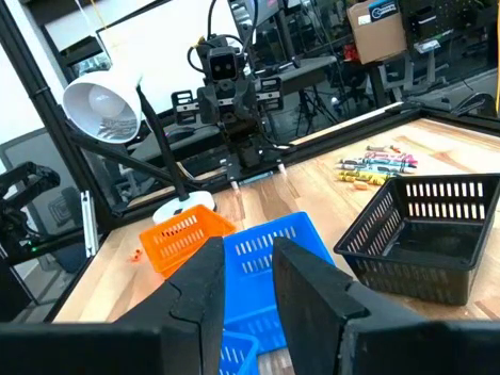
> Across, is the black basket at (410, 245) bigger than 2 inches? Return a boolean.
True
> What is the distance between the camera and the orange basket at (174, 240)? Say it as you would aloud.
Twenty-two inches
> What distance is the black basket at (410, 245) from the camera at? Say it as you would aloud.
Fifteen inches
